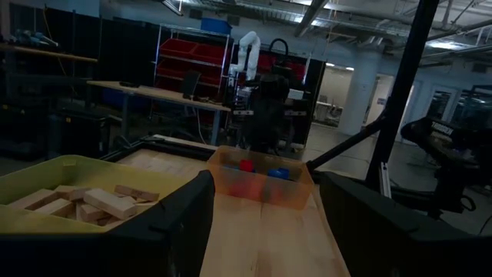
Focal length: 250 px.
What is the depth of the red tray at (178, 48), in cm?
390.6
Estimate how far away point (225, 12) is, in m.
4.797
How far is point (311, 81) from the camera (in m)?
4.386
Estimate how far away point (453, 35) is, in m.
4.295
